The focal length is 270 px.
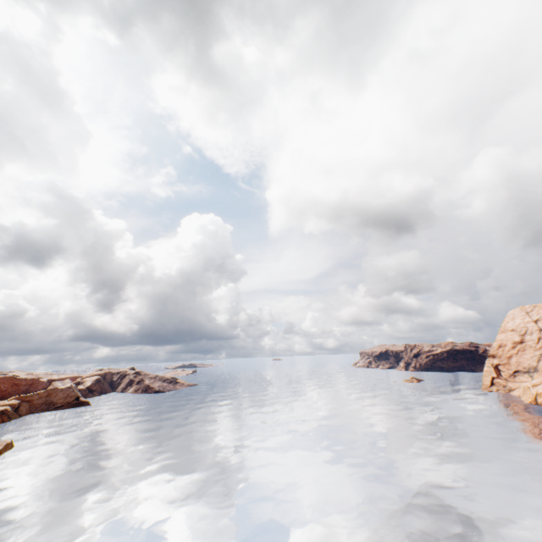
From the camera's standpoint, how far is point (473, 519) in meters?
26.6

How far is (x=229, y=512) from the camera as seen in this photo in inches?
1165

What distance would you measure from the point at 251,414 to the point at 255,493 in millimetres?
41262

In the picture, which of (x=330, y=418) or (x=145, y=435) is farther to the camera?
(x=330, y=418)

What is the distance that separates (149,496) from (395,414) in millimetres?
56078

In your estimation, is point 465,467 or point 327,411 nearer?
point 465,467

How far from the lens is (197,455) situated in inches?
1825

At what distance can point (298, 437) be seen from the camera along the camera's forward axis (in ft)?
174

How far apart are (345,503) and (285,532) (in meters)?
8.21

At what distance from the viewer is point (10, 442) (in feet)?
175

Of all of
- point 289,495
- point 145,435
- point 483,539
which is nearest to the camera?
point 483,539

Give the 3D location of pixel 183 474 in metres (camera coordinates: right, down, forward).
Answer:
(-12.66, 29.43, 39.16)

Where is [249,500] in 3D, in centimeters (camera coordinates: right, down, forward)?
(-254, 2697, 3191)

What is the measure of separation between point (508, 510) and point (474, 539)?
293 inches

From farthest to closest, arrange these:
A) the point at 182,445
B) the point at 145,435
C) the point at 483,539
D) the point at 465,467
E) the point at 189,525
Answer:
the point at 145,435, the point at 182,445, the point at 465,467, the point at 189,525, the point at 483,539

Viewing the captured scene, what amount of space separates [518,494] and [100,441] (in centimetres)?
6889

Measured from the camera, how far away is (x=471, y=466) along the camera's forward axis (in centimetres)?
3762

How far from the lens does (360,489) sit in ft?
108

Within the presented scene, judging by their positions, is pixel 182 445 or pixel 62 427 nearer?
pixel 182 445

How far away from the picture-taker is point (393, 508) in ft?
95.0

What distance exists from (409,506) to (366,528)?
6.51m

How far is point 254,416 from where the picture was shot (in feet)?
233

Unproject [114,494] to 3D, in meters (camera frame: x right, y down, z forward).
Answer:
(-19.89, 28.52, 34.50)
